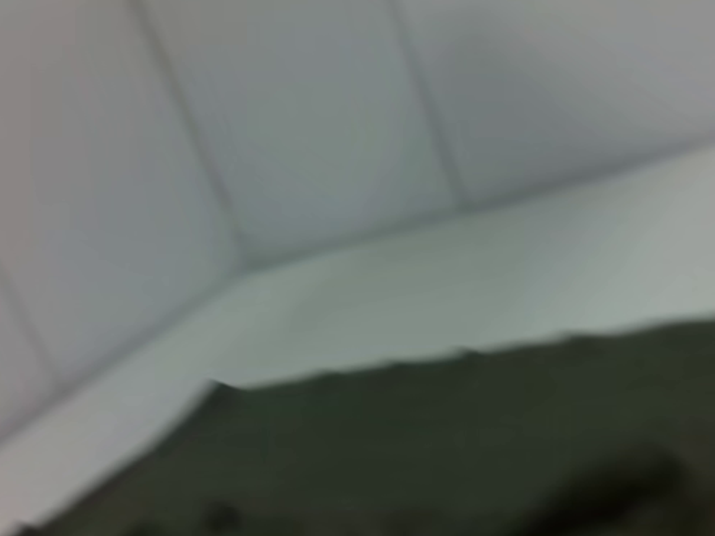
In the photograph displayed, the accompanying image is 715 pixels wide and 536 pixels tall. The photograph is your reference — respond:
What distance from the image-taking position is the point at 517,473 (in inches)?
18.22

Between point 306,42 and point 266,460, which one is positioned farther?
point 306,42

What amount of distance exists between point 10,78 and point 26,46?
0.174 ft

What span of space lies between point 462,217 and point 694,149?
0.277 meters

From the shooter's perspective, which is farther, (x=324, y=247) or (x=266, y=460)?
(x=324, y=247)

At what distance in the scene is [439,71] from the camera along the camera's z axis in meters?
1.057

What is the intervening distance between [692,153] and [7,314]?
787 millimetres

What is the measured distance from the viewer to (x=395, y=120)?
43.95 inches

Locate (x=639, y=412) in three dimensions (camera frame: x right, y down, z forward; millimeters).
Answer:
(152, 78, 473)

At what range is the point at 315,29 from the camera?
1.128m

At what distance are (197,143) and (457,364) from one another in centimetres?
77.6

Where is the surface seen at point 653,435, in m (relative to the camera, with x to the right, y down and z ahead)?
(0.150, 0.085, 0.446)

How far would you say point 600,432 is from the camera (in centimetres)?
46.9

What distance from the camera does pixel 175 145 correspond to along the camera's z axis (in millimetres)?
1278

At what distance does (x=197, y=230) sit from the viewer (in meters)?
1.289

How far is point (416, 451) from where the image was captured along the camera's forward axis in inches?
21.07

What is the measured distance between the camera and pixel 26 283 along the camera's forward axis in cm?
105.7

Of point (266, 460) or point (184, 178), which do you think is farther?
point (184, 178)

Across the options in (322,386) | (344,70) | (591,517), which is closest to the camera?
(591,517)

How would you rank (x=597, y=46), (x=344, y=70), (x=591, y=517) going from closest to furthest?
(x=591, y=517) < (x=597, y=46) < (x=344, y=70)

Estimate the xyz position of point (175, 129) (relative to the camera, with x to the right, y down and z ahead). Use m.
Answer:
(-0.265, -0.202, 1.285)

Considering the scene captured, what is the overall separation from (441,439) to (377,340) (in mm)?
252

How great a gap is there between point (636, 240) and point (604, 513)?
40.6 cm
